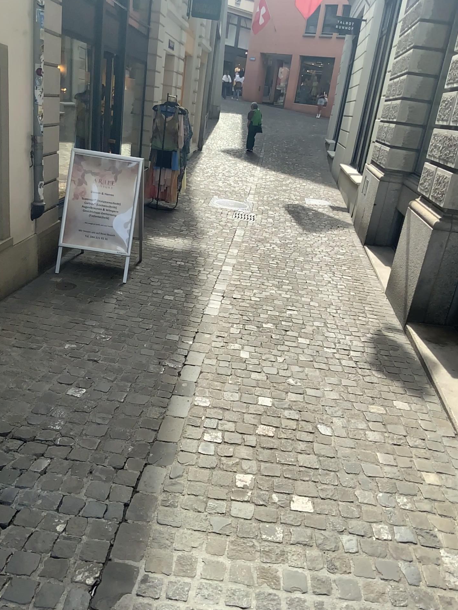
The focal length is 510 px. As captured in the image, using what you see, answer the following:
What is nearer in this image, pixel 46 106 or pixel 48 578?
pixel 48 578

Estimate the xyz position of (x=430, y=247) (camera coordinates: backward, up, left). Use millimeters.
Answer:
(-4221, 476, -1668)

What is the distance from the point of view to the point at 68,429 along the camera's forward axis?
2518mm

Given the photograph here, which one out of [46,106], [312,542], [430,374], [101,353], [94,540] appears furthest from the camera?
[46,106]

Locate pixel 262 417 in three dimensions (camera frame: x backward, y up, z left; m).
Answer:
(-2.89, -0.64, -0.19)

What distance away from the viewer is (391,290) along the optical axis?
4.69 meters

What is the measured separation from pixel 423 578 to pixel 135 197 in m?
3.83

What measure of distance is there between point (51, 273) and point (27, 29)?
1.97m

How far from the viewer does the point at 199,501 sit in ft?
7.22

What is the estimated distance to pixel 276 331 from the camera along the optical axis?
407 centimetres

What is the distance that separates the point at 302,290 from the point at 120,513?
10.7ft

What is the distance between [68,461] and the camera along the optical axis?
2.31 m

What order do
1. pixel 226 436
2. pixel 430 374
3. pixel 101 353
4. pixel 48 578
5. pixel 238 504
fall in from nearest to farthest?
pixel 48 578
pixel 238 504
pixel 226 436
pixel 101 353
pixel 430 374

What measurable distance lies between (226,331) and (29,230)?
180 centimetres

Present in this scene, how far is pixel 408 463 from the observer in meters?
2.63

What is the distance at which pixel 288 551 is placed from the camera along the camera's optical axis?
200 centimetres

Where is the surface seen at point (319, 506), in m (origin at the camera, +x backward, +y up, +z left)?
(-2.26, -0.89, -0.40)

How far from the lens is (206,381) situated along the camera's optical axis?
3.20 metres

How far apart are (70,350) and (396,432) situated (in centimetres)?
205

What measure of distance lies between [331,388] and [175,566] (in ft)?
5.61

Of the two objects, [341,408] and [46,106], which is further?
[46,106]

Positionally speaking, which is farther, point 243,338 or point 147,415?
point 243,338

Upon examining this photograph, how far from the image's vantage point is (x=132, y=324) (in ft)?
12.5
